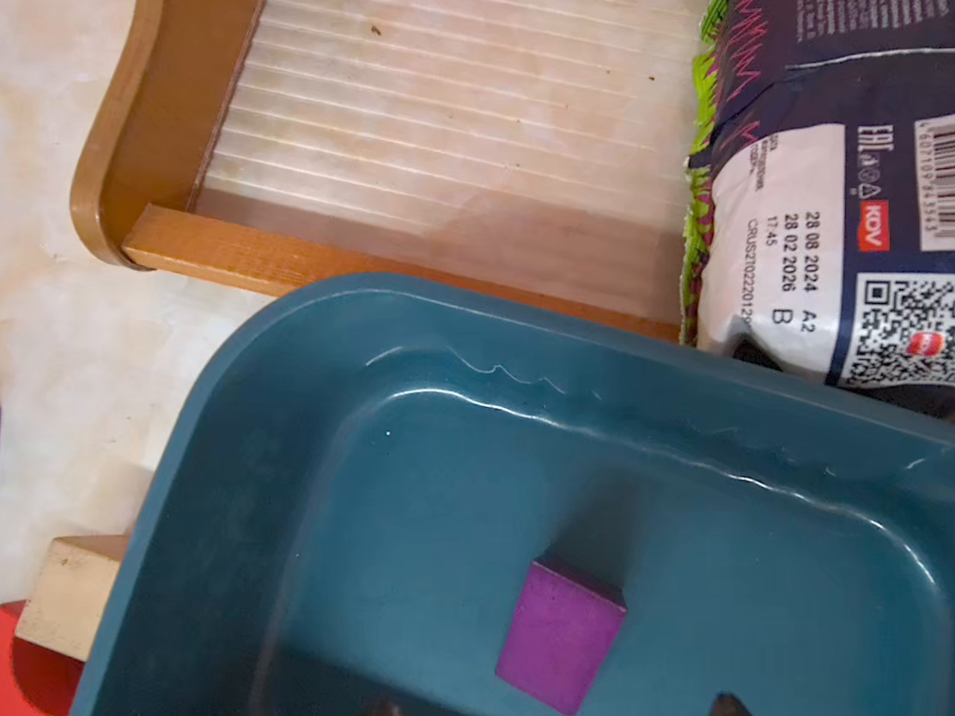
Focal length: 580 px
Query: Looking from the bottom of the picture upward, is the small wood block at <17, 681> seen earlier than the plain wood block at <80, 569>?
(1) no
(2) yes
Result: (2)
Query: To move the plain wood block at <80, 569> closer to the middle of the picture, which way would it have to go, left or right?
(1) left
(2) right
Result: (2)
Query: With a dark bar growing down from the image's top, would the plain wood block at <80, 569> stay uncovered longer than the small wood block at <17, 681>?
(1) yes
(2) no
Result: (2)
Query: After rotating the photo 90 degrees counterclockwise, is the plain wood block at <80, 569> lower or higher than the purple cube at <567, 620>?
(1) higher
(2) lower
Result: (2)
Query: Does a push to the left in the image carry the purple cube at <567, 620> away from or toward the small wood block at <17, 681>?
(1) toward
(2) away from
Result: (1)
